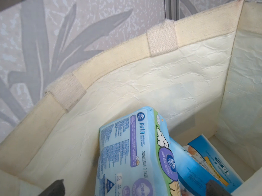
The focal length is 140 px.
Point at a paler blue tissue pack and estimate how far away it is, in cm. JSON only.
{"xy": [132, 164], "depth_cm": 16.2}
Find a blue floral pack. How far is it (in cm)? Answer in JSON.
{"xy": [209, 164], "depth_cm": 26.2}
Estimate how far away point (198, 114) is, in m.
0.292
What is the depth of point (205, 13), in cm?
17.5
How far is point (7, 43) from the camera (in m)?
0.218
